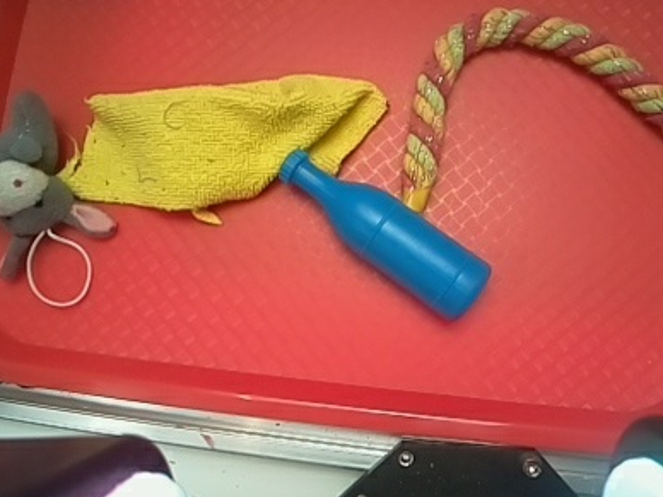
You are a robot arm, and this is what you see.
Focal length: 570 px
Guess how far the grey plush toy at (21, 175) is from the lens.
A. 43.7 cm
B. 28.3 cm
B
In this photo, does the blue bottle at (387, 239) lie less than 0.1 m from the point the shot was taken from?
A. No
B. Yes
A
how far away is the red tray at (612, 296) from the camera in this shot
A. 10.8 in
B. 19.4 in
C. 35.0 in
A
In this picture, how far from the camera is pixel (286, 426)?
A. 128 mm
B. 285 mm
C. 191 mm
B
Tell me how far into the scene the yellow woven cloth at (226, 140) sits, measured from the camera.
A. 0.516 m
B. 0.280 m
B
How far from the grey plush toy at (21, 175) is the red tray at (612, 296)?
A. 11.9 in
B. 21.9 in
A
